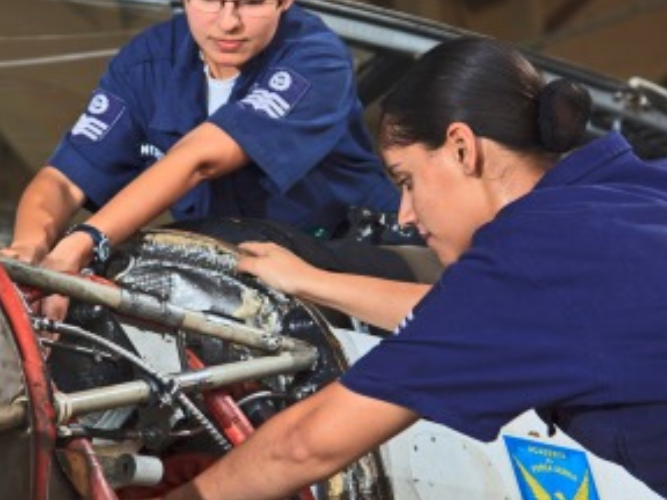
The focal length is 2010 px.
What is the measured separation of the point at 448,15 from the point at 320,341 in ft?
33.6

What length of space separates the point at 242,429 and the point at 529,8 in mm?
9262

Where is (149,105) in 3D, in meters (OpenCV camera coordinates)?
(-0.36, -0.28, 3.89)

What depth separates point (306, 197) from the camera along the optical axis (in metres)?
3.81

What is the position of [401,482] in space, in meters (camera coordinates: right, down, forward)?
(0.11, 0.39, 3.34)

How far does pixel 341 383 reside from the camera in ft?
8.47

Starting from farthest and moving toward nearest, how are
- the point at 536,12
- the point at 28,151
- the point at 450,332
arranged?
the point at 536,12 → the point at 28,151 → the point at 450,332

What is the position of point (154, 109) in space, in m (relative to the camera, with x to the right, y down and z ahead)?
(-0.35, -0.27, 3.89)

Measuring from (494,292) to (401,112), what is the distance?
0.40 metres

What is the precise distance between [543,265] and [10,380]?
0.75m

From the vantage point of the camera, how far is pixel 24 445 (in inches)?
106

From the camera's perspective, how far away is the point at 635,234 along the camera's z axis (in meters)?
2.50

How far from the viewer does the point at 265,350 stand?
334 cm

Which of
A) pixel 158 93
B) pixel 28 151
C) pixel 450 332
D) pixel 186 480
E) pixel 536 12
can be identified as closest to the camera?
pixel 450 332

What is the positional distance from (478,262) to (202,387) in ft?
2.37

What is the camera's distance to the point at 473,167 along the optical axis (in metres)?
2.72

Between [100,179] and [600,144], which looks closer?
[600,144]

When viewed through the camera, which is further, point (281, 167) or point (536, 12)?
point (536, 12)

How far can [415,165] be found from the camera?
109 inches

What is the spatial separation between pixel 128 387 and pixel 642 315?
0.85 m

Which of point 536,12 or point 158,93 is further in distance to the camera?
point 536,12

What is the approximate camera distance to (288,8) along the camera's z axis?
12.1 ft

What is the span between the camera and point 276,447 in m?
2.64
